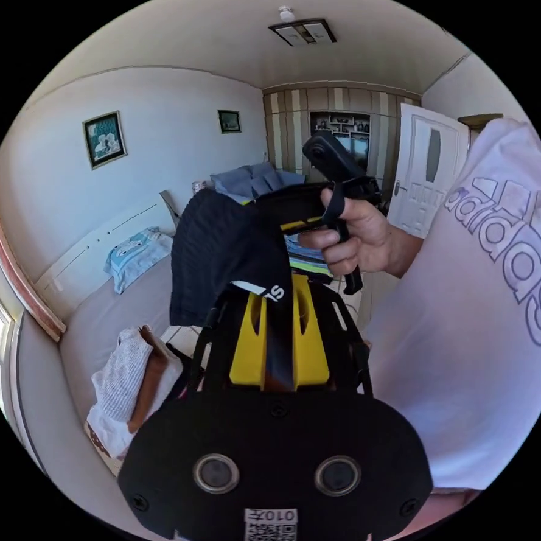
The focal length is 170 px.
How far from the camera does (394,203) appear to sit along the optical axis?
2.24m

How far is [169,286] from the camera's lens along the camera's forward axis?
1.49 metres

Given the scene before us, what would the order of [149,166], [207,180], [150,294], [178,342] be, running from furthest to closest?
[207,180], [149,166], [150,294], [178,342]

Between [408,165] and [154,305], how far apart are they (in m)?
3.71

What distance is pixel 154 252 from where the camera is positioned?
188.0 cm

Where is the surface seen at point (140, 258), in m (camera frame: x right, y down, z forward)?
(-1.584, -0.156, 1.733)

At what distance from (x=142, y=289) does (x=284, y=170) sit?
193.36 inches

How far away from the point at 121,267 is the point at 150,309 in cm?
82.1

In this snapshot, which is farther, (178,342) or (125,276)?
(125,276)

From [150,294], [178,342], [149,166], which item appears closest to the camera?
[178,342]

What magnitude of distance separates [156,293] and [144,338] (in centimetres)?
99.5

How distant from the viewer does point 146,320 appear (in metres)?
1.18

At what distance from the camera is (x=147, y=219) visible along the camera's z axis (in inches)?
85.10

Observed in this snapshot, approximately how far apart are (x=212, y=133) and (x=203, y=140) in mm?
315

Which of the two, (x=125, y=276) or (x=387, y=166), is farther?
(x=387, y=166)

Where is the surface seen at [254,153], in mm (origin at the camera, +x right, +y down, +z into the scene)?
(-439, -3214, 4070)

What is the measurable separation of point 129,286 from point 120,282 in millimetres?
126

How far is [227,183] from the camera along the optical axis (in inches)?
123.99

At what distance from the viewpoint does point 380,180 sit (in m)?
3.78

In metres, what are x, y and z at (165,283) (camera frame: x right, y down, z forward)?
(-1.060, 0.127, 1.537)

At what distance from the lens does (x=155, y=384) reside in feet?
1.67

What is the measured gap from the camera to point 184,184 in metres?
2.64

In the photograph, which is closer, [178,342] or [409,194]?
[178,342]
